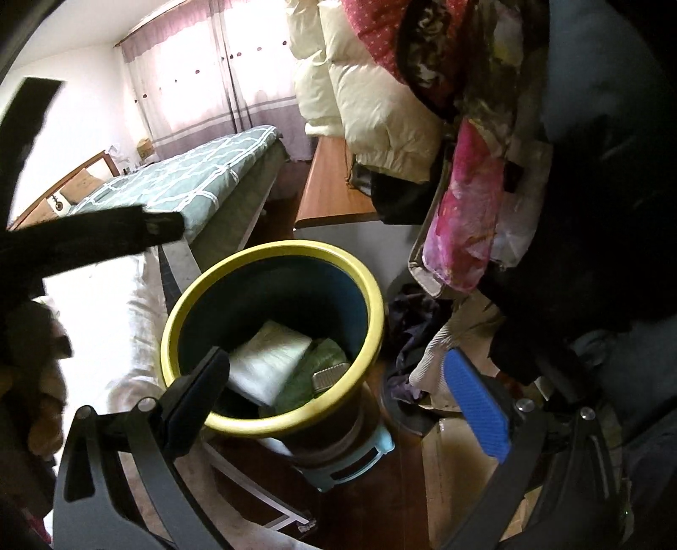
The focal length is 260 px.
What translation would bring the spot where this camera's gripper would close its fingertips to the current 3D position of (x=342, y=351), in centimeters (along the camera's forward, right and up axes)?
(25.0, 1.0, -7.4)

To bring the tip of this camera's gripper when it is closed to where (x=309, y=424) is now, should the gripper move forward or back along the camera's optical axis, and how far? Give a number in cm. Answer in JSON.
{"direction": "forward", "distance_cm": 3.0}

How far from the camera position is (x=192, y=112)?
2.26 meters

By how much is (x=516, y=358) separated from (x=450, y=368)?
0.21 m

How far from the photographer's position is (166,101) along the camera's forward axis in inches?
82.30

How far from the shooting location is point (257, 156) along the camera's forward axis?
1.40 metres

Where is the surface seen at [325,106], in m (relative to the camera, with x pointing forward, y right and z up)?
(0.263, -0.012, 0.206)

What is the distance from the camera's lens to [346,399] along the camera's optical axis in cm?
17.1

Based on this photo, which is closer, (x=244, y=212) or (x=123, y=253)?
(x=123, y=253)

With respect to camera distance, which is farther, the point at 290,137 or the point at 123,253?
the point at 290,137

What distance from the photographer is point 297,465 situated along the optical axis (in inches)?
15.59

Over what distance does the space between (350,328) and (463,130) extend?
0.25 m

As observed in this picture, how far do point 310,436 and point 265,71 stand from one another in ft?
10.04

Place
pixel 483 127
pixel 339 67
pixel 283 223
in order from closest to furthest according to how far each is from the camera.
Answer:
pixel 483 127
pixel 339 67
pixel 283 223

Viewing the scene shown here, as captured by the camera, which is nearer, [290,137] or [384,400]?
[384,400]

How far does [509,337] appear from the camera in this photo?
0.820 ft

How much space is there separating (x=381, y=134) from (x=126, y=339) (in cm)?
30.2

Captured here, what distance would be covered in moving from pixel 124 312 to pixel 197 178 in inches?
43.70

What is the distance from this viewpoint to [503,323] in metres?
0.28

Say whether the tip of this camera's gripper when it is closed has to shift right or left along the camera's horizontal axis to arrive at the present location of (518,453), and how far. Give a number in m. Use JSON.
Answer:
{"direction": "right", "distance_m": 0.046}

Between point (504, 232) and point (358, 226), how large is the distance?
455 mm

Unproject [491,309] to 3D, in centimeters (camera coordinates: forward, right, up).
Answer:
(27.5, 19.0, -3.9)

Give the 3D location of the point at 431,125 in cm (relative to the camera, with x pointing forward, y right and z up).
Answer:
(19.3, 8.7, 13.8)

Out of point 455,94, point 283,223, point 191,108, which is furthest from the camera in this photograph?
point 191,108

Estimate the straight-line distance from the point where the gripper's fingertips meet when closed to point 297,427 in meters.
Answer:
0.08

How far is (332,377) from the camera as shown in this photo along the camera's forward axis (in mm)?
308

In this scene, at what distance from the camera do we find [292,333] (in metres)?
0.36
